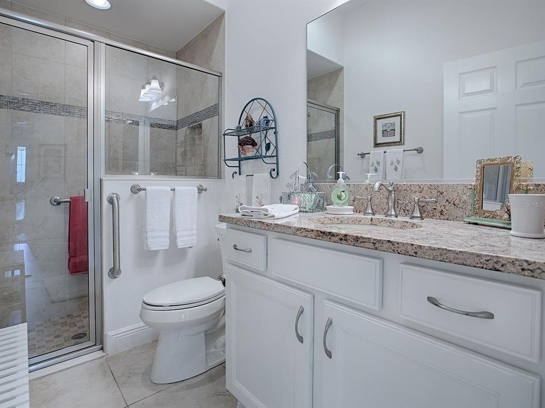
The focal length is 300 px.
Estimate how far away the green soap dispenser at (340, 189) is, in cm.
149.3
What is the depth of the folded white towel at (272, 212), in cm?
127.0
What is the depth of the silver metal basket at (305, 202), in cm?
154.2
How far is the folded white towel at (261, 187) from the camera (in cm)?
198.2
